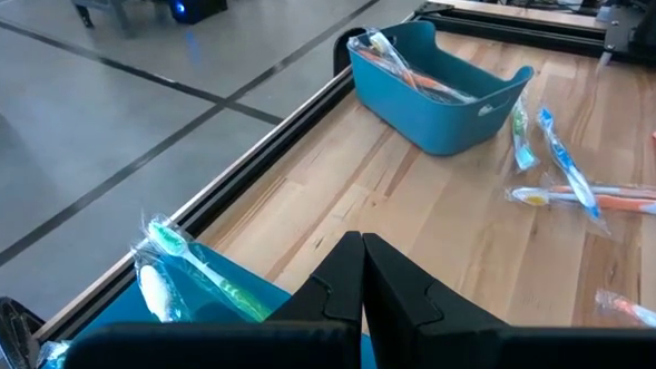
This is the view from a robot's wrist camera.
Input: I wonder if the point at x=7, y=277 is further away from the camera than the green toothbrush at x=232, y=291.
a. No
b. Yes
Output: b
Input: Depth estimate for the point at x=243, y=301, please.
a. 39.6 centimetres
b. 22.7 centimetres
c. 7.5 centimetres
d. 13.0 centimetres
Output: b
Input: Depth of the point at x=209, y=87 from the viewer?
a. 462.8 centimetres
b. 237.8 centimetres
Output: b
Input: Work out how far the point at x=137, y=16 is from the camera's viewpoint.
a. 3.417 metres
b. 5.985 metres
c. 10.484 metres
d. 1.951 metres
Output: a
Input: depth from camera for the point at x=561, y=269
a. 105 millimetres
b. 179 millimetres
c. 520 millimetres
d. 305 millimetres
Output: d
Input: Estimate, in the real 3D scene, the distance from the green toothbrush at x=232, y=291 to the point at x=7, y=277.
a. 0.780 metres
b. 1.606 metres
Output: b
